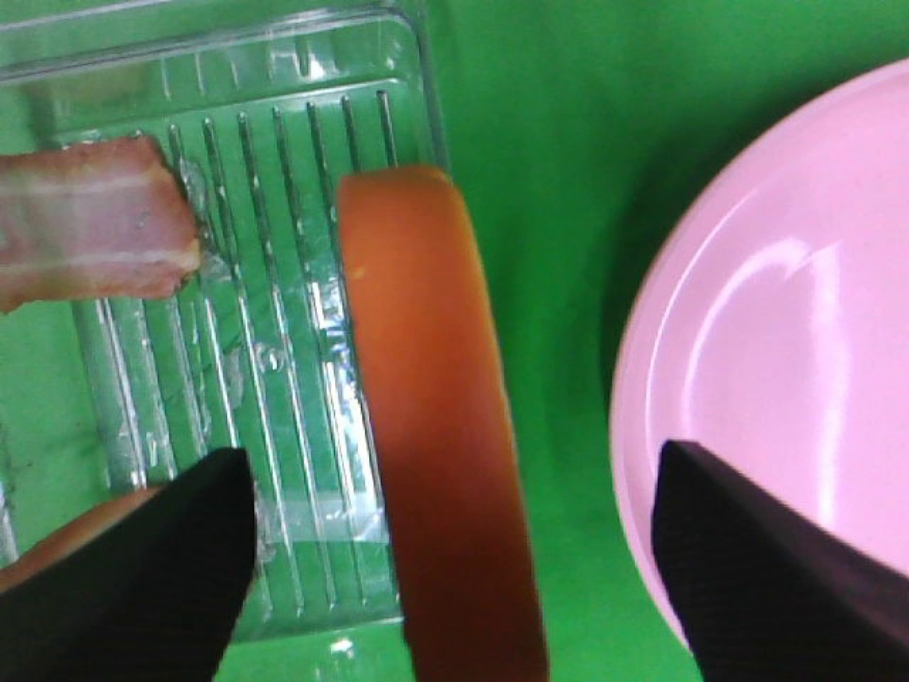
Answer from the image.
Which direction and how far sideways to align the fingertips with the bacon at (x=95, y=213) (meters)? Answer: 0.108 meters to the left
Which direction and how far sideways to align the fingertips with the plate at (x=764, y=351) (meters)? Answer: 0.099 meters to the right
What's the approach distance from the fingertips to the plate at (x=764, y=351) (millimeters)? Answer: About 97 millimeters
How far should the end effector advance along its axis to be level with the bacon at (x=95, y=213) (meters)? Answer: About 0.115 meters
